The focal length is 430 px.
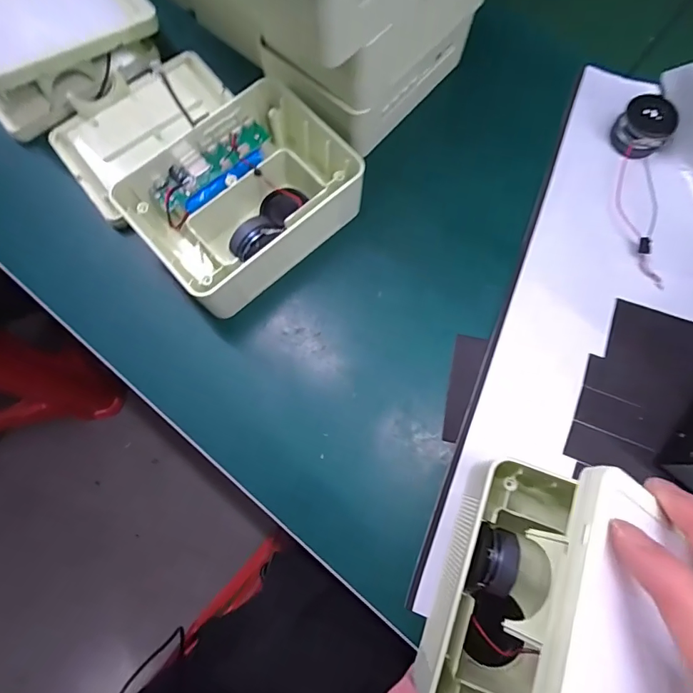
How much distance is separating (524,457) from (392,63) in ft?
0.880

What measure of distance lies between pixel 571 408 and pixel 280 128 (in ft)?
0.944

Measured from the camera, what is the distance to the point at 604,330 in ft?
0.990

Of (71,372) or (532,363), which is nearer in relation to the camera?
(532,363)

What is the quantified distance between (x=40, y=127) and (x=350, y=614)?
47.2cm

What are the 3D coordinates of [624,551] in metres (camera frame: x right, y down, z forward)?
(0.103, 0.076, 0.160)

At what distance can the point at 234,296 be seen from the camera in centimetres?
28.8

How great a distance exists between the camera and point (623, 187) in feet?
1.048

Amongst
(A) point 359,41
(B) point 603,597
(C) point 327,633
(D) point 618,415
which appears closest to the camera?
(B) point 603,597

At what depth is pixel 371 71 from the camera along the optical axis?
0.267 m

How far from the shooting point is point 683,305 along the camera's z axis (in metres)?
0.305

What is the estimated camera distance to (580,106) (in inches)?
13.69

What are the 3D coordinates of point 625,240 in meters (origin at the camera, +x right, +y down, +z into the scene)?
(0.202, -0.077, 0.312)

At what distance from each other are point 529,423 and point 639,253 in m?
0.150

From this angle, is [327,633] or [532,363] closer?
[532,363]

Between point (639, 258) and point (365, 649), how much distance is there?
373mm

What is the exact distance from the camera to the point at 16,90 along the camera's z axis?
0.316 metres

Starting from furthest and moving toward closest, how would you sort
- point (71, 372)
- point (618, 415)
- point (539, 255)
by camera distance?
point (71, 372) > point (539, 255) > point (618, 415)

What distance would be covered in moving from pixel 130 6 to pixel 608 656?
0.488 m

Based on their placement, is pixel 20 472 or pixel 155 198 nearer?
pixel 155 198

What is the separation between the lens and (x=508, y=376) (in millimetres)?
294

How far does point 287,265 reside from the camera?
0.311 meters

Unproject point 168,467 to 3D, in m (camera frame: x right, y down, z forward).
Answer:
(-0.514, 0.351, 1.249)
